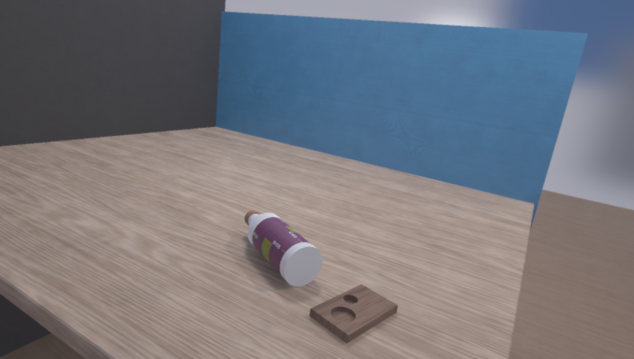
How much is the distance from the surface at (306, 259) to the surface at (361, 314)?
5 in
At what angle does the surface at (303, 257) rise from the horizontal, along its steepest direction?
90°
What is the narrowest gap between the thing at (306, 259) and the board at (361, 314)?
2 in
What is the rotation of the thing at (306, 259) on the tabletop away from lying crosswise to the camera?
58°
